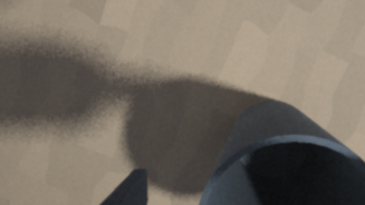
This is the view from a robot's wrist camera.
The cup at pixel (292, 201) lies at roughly 9 in from the camera.
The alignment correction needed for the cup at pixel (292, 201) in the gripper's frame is 1 in right and 2 in down.
